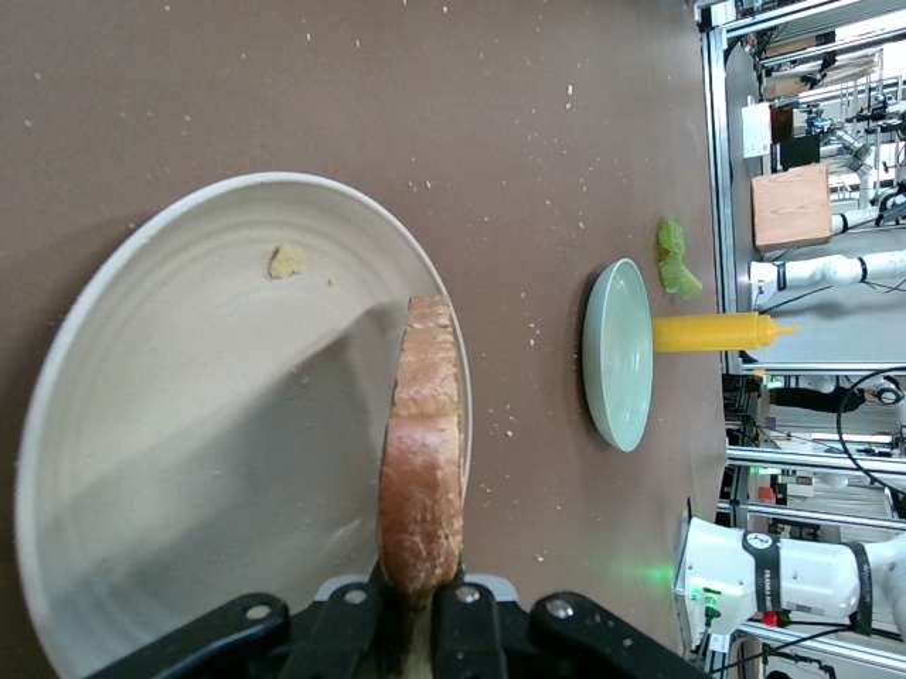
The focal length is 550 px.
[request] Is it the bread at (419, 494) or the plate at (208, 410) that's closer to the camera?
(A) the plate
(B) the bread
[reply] B
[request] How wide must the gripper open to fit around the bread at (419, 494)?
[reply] 0.018 meters.
